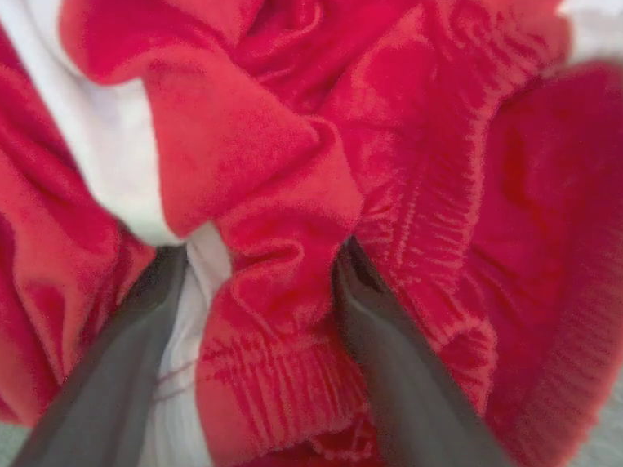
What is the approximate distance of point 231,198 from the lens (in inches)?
3.32

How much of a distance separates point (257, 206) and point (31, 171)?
0.051 meters

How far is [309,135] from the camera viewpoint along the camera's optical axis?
3.44 inches

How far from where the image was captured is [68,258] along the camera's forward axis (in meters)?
0.078

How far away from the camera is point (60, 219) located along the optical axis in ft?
0.265

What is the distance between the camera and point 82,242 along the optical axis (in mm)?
81

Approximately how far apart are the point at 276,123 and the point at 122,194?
36mm

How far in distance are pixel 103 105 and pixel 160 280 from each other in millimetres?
39

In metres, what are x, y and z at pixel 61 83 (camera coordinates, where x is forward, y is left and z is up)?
(0.073, 0.050, 0.030)

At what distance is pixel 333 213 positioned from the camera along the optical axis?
8.8 cm

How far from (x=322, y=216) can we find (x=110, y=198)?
4.5 cm

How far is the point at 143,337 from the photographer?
0.237ft

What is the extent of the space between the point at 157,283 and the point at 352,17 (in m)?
0.078

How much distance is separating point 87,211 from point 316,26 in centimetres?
6.9

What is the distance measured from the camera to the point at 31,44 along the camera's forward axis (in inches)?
2.78

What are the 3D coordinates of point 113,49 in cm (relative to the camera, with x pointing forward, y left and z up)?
(7.3, 3.9, 3.7)

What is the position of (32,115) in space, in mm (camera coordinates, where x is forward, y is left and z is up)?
(78, 60, 26)

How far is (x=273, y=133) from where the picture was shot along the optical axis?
0.084 metres
